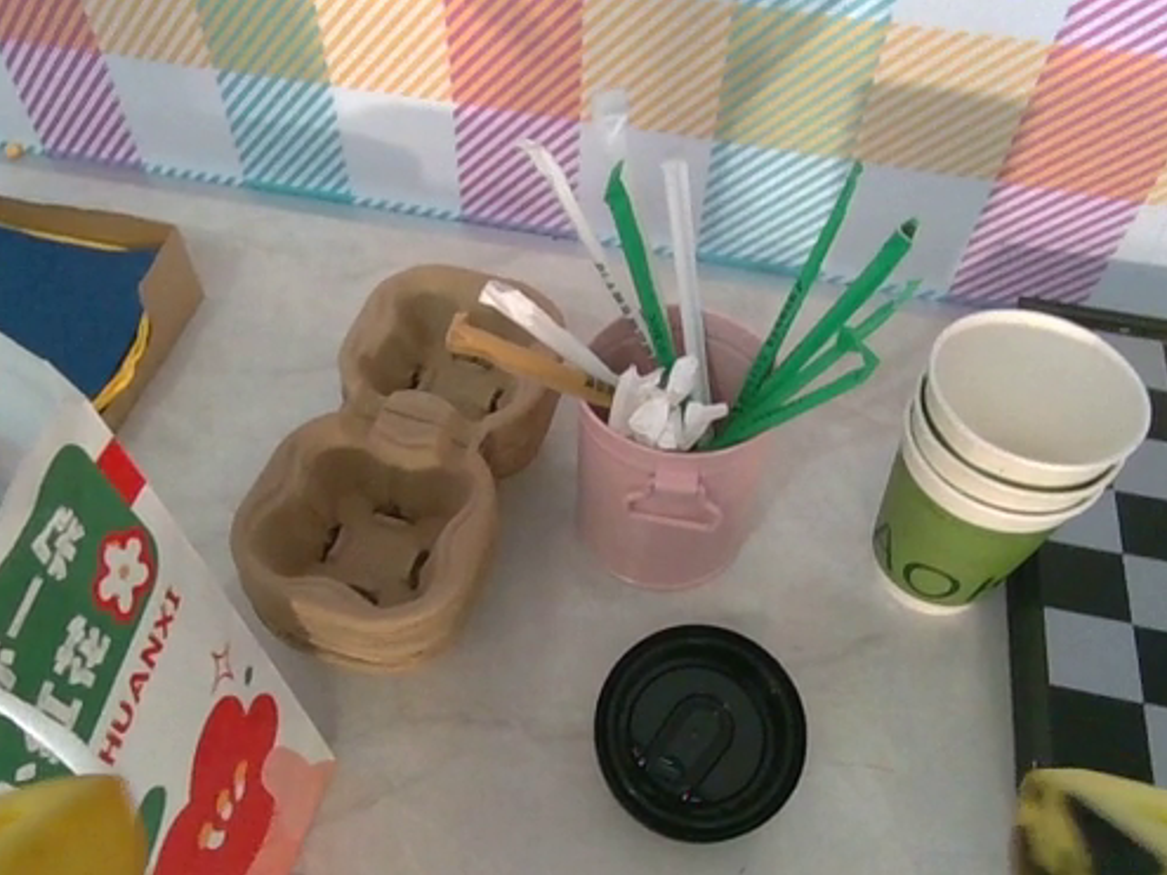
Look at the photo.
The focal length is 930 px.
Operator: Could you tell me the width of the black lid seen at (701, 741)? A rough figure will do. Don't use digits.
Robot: eighty-nine millimetres
